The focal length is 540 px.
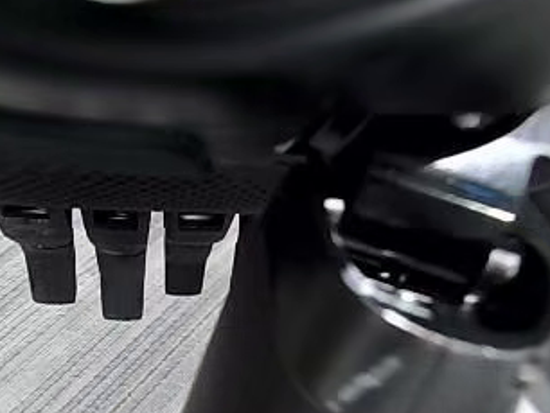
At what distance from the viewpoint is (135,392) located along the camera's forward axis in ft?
2.07

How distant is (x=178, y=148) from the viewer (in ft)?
0.23

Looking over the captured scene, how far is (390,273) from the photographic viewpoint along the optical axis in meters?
0.07

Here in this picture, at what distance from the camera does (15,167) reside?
74 millimetres

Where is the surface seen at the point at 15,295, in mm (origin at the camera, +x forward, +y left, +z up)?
(590, 299, -99)

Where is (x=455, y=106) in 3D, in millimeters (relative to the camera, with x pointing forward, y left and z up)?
(66, -19, 10)

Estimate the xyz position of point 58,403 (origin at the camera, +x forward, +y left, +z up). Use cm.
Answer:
(57.4, 24.7, -22.3)

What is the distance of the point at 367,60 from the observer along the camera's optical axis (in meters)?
0.06

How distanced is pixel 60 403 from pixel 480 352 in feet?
2.02

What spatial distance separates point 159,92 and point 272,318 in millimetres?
28

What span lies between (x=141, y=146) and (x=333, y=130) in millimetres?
23

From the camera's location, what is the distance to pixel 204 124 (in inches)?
2.51

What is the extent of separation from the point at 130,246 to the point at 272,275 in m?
0.09

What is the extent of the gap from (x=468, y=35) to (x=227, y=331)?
41 millimetres

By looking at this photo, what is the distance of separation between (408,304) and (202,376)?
31mm

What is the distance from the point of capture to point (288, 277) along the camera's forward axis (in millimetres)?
64

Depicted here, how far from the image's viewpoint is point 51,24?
52 mm

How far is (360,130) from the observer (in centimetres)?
6.8
